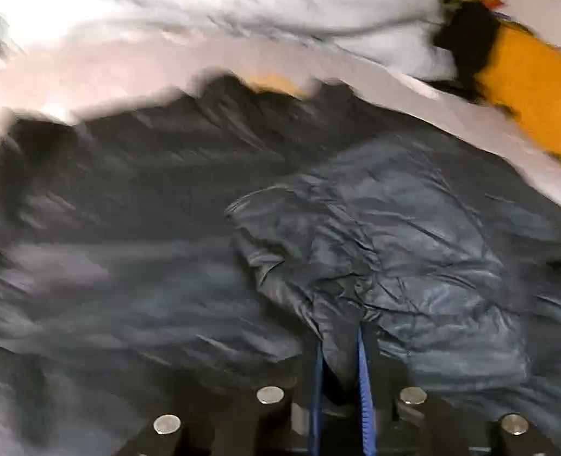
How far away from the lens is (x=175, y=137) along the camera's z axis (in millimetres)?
255

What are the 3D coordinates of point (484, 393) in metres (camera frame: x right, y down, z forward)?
(0.098, 0.083, 0.128)

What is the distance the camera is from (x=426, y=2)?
0.532 metres

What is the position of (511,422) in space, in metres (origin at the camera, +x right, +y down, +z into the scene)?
(0.050, 0.044, 0.052)

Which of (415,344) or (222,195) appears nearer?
(415,344)

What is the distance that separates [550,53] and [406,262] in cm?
84.6

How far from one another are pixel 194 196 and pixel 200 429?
0.540 ft

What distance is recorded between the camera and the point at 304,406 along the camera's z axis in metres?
0.071

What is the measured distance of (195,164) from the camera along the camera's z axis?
0.775 ft

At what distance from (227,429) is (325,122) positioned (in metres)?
0.285

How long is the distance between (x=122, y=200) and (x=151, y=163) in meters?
0.042

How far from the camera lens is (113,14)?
411 mm

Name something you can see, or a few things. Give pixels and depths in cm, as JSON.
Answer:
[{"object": "grey bed sheet", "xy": [82, 72], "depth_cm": 36.7}, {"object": "large black puffer jacket", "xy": [174, 219], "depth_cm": 19.6}]

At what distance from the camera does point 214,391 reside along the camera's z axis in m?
0.132

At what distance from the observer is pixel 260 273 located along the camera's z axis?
0.165 m

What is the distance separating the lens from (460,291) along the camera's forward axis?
0.494 ft

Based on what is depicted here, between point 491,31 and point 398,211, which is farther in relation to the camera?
point 491,31

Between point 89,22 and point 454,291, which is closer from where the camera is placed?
point 454,291
